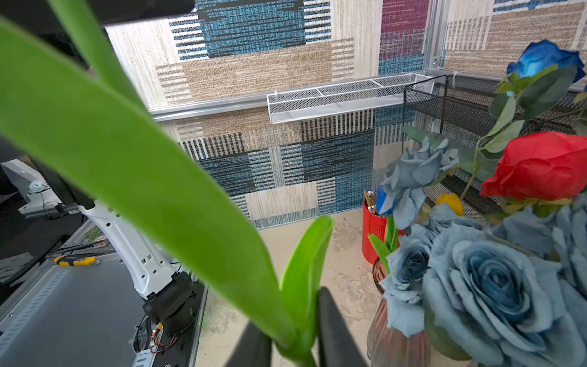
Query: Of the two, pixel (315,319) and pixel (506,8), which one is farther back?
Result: pixel (506,8)
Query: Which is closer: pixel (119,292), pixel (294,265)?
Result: pixel (294,265)
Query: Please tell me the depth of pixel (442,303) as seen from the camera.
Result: around 5.6 inches
